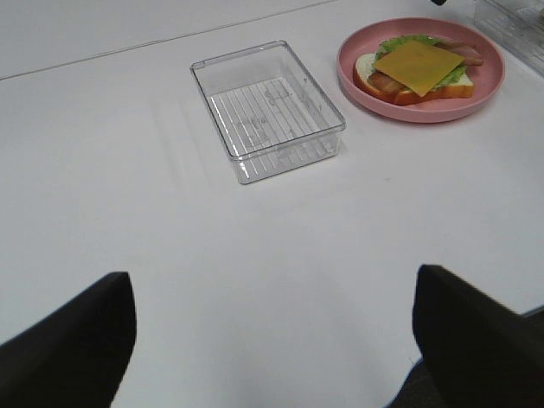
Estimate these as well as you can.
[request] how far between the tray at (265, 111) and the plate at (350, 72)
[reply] About 13.1 cm, straight-line.
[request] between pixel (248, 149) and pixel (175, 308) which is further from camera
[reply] Pixel (248, 149) is the farther one.
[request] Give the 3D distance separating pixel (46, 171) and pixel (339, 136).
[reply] Just about 34.6 cm.
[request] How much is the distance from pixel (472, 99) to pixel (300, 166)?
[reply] approx 23.8 cm
